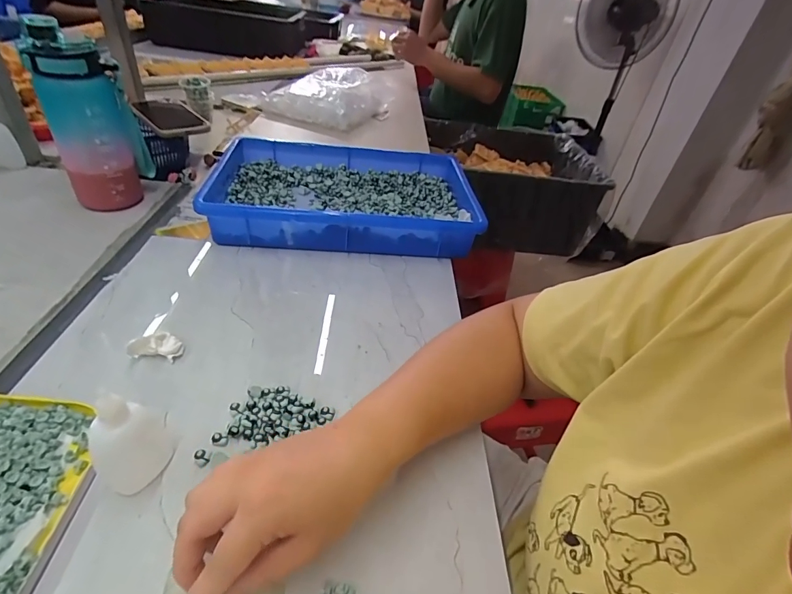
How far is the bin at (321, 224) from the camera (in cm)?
61.8
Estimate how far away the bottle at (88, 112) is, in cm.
52.5
